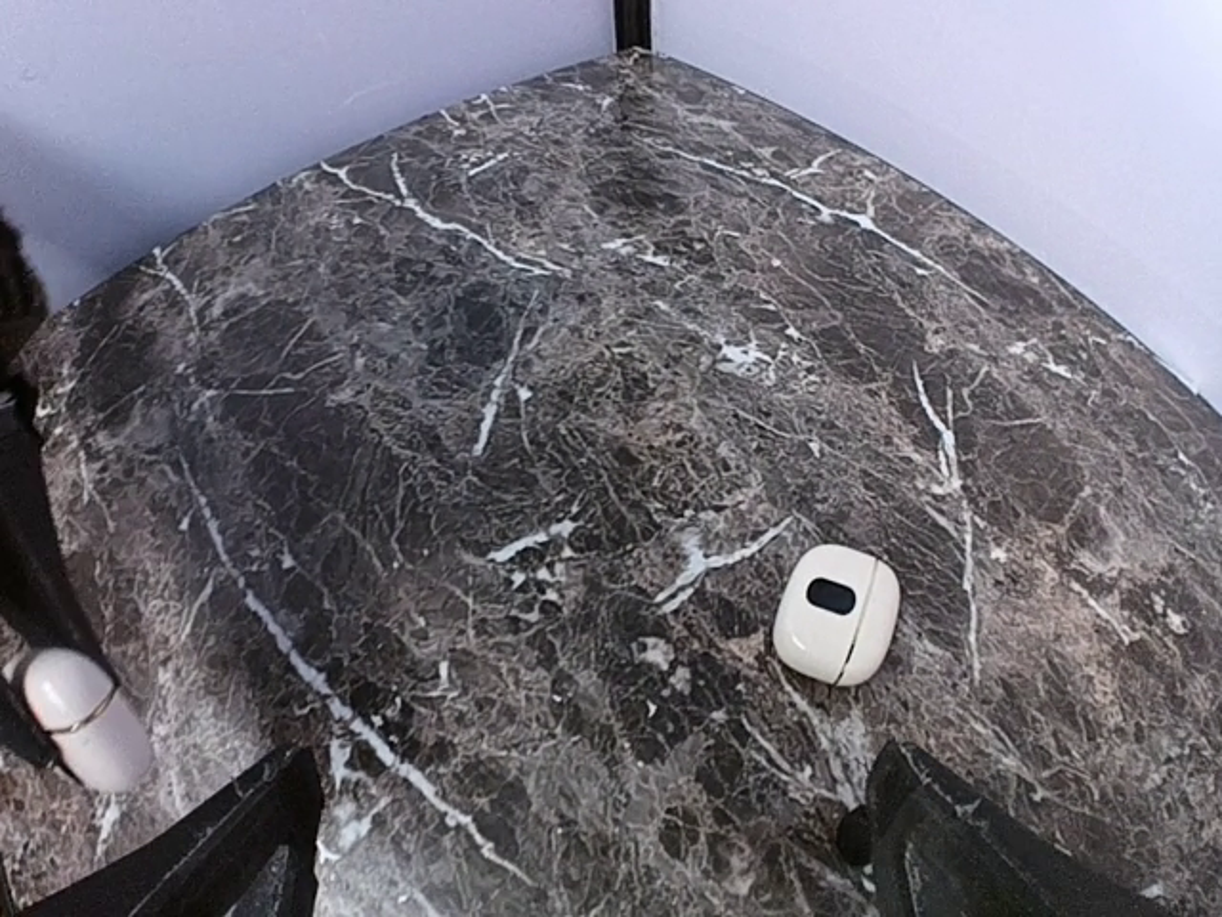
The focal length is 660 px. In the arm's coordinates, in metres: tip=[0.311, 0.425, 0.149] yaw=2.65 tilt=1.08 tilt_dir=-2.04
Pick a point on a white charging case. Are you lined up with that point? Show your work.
White charging case: at (837, 612)
Where the gripper would land if lowered straight down: (613, 839)
Gap right in the image: about 0.083 m
Gap up in the image: about 0.073 m
Image right, in the arm's axes = (cos(yaw), sin(yaw)) = (cos(2.65), sin(2.65)) = (-0.882, 0.472)
Image up, in the arm's axes = (-sin(yaw), cos(yaw)) = (-0.472, -0.882)
Move = gap right * image right + gap up * image up = 0.083 * (-0.882, 0.472) + 0.073 * (-0.472, -0.882) = (-0.108, -0.025) m
Goal = tip + move = (0.311, 0.425) + (-0.108, -0.025) = (0.203, 0.400) m
Length of the move = sqrt((-0.108)^2 + (-0.025)^2) = 0.111 m
Lined up (within 0.02 m)? 0.111 >= 0.02, so no
